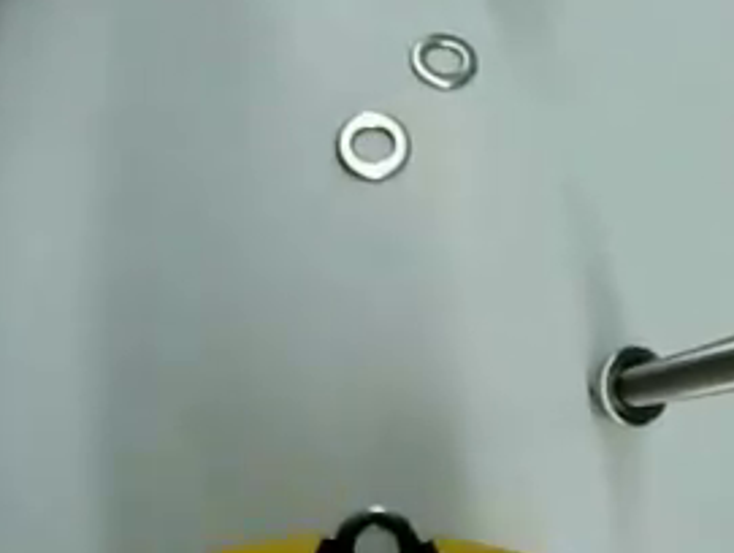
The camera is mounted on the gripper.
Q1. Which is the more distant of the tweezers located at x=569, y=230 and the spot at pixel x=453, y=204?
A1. not in the image

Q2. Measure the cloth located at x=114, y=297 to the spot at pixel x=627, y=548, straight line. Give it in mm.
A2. not in the image

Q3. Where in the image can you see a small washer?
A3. x=375, y=548

